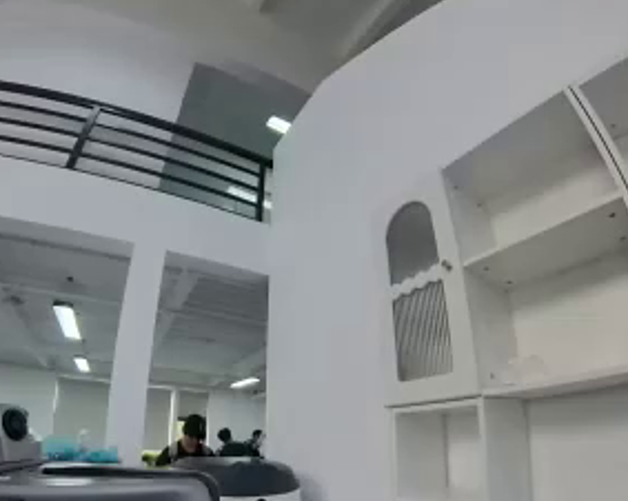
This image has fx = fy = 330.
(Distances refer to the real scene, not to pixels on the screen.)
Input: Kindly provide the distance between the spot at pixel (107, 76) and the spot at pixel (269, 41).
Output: 1.83 m.
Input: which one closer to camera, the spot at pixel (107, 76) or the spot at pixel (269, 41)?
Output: The spot at pixel (107, 76).
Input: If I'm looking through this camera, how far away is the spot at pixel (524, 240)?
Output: 0.70 m.
